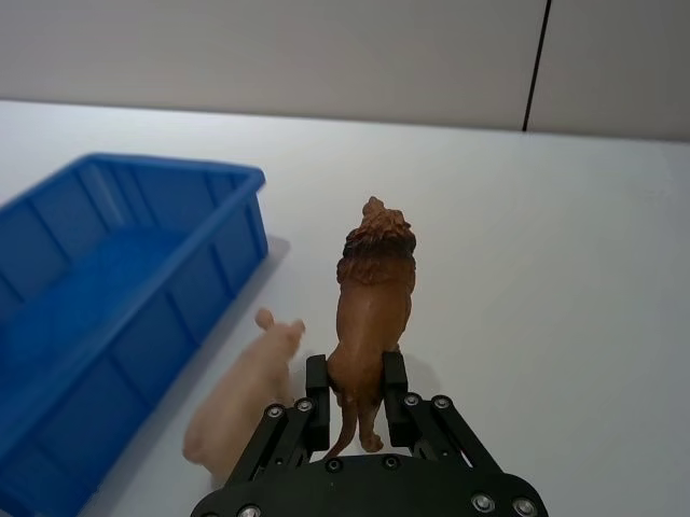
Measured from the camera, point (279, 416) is 14.0 cm away.
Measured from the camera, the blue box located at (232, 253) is 30.1 cm away.
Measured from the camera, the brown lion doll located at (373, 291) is 16.5 cm away.
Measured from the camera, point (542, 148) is 45.0 cm away.
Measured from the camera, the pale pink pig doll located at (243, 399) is 19.5 cm away.
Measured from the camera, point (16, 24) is 62.1 cm away.
